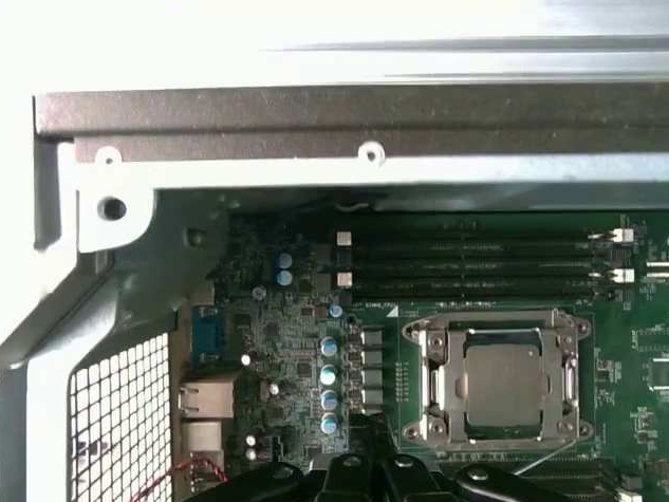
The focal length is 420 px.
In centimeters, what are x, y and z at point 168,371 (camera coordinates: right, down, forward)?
(-7.6, 5.5, 19.0)

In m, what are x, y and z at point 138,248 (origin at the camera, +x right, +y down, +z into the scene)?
(-0.050, -0.001, 0.106)

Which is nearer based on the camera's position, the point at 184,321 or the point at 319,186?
the point at 319,186

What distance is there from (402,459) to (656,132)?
0.094 meters

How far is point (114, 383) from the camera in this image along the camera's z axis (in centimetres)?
14.3

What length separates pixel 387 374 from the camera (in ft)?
0.741

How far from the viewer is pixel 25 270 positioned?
8.0cm

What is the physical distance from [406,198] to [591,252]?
0.346ft

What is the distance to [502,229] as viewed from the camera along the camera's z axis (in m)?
0.226

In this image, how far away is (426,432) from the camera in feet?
0.725

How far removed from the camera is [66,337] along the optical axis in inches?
3.70

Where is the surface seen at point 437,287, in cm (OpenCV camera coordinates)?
(5.5, 2.0, 22.5)

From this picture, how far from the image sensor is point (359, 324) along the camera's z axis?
0.742 feet

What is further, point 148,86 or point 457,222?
point 457,222

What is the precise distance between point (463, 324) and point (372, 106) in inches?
6.82

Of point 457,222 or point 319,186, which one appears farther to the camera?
point 457,222

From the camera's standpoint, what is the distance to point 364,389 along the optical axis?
220mm

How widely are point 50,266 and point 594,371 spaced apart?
9.98 inches

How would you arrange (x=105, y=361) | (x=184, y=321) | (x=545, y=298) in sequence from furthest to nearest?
1. (x=545, y=298)
2. (x=184, y=321)
3. (x=105, y=361)

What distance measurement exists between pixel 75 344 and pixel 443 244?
0.178 meters

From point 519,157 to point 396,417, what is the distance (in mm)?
183

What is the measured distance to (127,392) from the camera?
0.153 metres

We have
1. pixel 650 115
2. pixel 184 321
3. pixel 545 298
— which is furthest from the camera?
pixel 545 298
